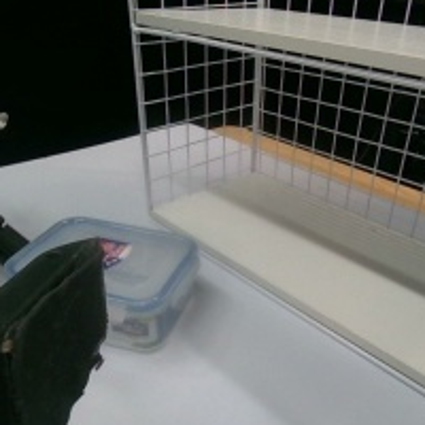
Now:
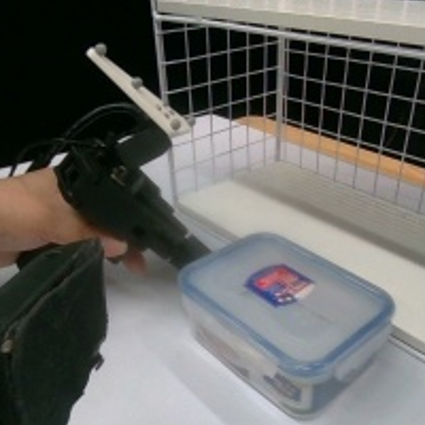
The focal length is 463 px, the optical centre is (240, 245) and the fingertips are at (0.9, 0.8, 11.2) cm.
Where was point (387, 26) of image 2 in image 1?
[359, 50]
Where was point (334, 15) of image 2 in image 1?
[309, 37]
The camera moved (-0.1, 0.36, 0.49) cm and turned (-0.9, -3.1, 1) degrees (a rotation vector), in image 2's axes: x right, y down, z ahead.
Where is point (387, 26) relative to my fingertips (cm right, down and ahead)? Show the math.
Match in image 1: (359, 50)
Lens distortion: small
Without the rotation = (359, 50) rotated by (0.9, 3.1, -1) degrees = (383, 36)
Disparity in y = 36 - 26 = 10 px
Pixels from centre = 36 - 245 = -209 px
Depth = (focal length · move down - pixels from centre · move ahead) / disparity = (463 · 0.36 - (-209) · 0.49) / 10 = (166.68 - (-102.41)) / 10 = 269.09 / 10 = 26.9 cm
Right of the camera = (x - centre x) · depth / focal length = (387 - 240) · 26.9 / 463 = 8.5 cm
Down from the camera = (y - centre y) · depth / focal length = (26 - 245) · 26.9 / 463 = -12.7 cm
From the fingertips = (right, down, depth) - fingertips = (8.5, -12.7, 26.9) - (0.9, 0.8, 11.2) = (7.6, -13.5, 15.7) cm
If I closed now, would that point be between the fingertips? no
